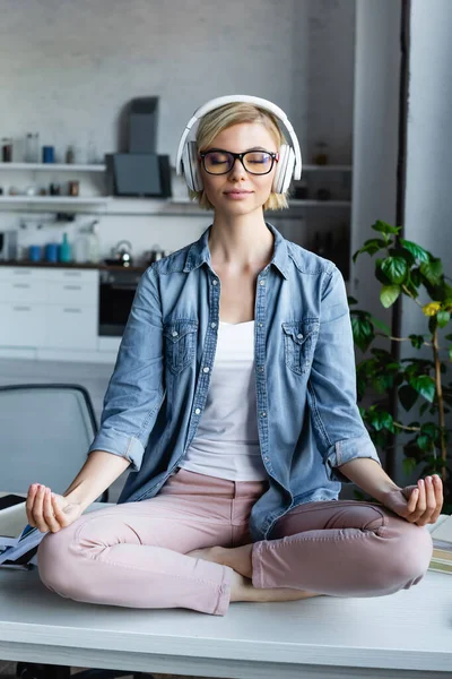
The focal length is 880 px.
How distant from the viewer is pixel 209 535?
1554 mm

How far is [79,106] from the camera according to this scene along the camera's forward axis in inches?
342

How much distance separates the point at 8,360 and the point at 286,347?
6802 mm

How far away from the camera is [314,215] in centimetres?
834

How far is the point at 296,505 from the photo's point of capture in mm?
1610

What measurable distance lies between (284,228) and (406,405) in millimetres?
5560

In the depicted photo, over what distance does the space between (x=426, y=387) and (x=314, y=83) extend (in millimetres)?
5912

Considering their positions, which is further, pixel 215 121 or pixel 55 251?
pixel 55 251

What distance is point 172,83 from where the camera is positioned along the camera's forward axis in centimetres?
850

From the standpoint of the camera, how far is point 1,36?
8.79 metres

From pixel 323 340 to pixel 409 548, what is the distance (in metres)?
0.50

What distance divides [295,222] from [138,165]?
1.58 metres

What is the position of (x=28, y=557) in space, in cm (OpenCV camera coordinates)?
(-34, 38, 152)

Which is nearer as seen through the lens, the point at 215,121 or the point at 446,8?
the point at 215,121

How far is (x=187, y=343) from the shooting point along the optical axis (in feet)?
5.46

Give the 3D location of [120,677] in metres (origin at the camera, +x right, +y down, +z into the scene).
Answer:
(-0.28, 0.89, 2.32)

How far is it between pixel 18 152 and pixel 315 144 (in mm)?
2987

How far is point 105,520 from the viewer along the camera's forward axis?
1399mm

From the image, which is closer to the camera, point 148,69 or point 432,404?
point 432,404

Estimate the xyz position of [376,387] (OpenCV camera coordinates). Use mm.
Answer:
(534, 170, 3111)

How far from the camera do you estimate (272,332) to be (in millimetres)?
1663

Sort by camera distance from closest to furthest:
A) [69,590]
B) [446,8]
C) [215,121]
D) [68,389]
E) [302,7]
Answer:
[69,590], [215,121], [68,389], [446,8], [302,7]

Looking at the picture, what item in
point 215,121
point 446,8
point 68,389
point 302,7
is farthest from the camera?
point 302,7
